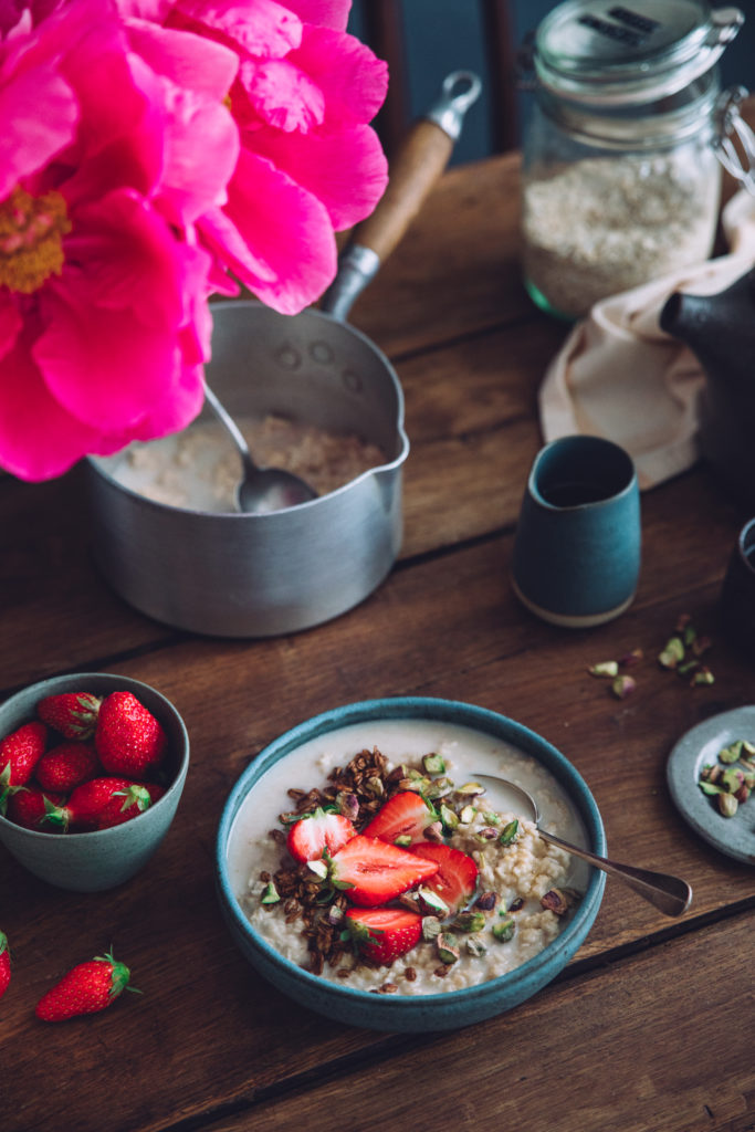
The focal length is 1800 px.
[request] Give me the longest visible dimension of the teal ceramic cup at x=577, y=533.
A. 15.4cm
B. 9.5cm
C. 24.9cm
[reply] B.
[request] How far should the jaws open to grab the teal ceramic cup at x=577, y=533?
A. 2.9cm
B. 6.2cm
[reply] B.
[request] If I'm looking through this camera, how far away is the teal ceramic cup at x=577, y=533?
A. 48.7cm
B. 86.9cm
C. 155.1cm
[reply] B.
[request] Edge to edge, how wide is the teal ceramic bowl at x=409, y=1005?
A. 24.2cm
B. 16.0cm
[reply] B.
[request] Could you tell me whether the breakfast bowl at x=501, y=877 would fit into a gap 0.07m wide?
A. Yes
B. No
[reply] B.
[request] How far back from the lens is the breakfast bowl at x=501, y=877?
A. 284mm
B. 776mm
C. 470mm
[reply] B.
